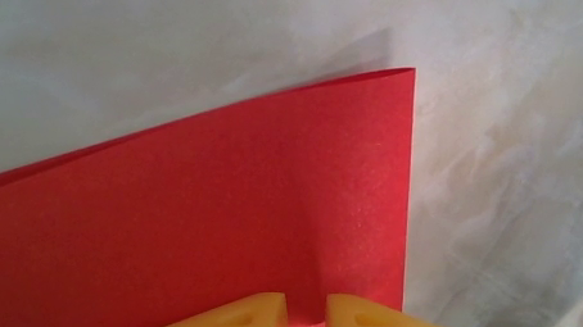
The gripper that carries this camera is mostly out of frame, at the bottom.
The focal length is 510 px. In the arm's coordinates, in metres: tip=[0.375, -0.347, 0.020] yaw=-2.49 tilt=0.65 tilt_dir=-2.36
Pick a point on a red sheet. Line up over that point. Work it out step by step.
Red sheet: at (35, 266)
Where the gripper would land: (297, 310)
Offset right in the image ~ -0.041 m
Offset up in the image ~ 0.026 m
Image right, in the arm's axes = (cos(yaw), sin(yaw)) = (cos(-2.49), sin(-2.49)) = (-0.795, -0.606)
Image up, in the arm's axes = (-sin(yaw), cos(yaw)) = (0.606, -0.795)
Move = offset right * image right + offset up * image up = -0.041 * (-0.795, -0.606) + 0.026 * (0.606, -0.795) = (0.048, 0.004) m
New position = tip + move = (0.375, -0.347) + (0.048, 0.004) = (0.423, -0.343) m
Distance to move = sqrt(0.048**2 + 0.004**2) = 0.048 m
Already lined up (within 0.02 m)? 0.048 >= 0.02, so no
